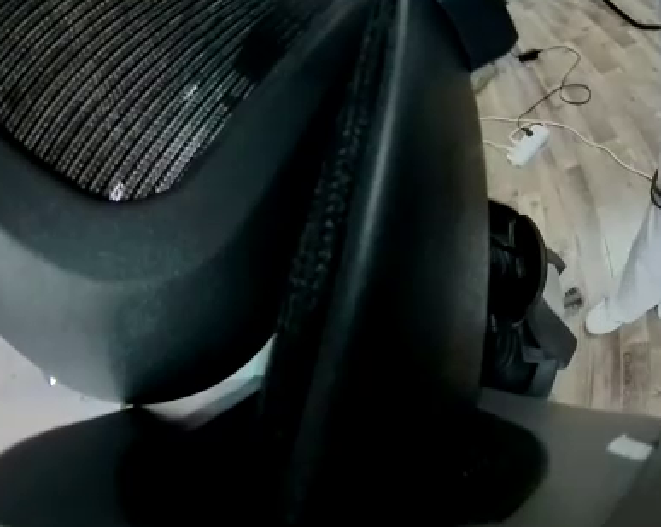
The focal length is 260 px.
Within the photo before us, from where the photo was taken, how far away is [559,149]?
0.816m

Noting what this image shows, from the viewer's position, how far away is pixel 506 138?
3.389ft

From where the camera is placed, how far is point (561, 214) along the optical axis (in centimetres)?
77.2

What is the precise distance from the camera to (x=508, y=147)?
1.003 metres

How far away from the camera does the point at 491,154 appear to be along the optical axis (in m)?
1.085

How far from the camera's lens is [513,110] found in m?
1.034

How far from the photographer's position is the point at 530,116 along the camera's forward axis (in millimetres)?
949

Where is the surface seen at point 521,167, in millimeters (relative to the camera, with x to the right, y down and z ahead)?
(853, -418, 942)

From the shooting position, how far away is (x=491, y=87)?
1172 mm

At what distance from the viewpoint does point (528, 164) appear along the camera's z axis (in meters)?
0.919
